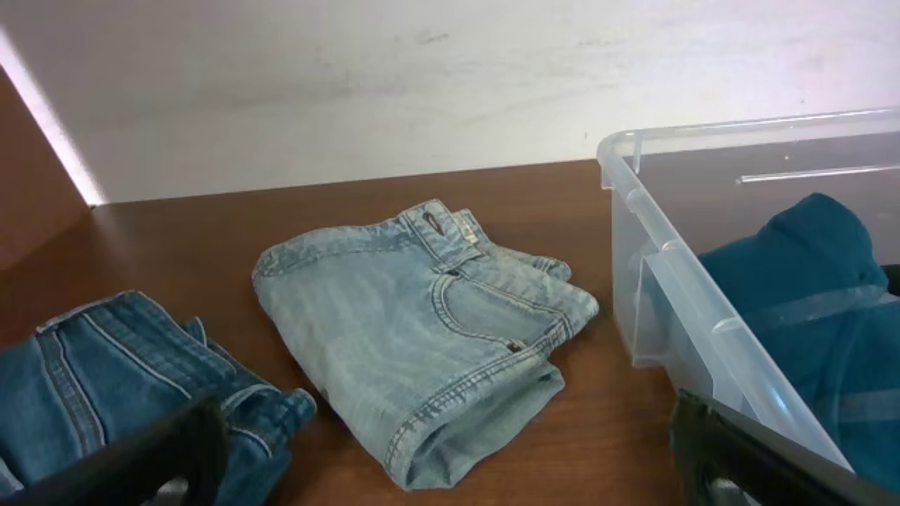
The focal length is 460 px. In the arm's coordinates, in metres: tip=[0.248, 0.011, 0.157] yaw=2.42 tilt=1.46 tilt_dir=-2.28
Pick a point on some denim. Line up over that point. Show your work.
Denim: pixel (423, 315)
Spot straight below the gripper: below the picture
Gap right in the picture ≈ -0.034 m
Gap up in the picture ≈ 0.195 m
Picture right, in the arm's axes = (cos(yaw), sin(yaw)) = (cos(2.42), sin(2.42)) = (-0.751, 0.661)
Picture up, in the arm's axes = (-sin(yaw), cos(yaw)) = (-0.661, -0.751)
Move = gap right * picture right + gap up * picture up = -0.034 * (-0.751, 0.661) + 0.195 * (-0.661, -0.751) = (-0.103, -0.169) m
Goal = tip + move = (0.248, 0.011) + (-0.103, -0.169) = (0.145, -0.158) m
Distance to move = sqrt((-0.103)^2 + (-0.169)^2) = 0.198 m
Lined up before the move (within 0.02 m)? 0.198 >= 0.02, so no
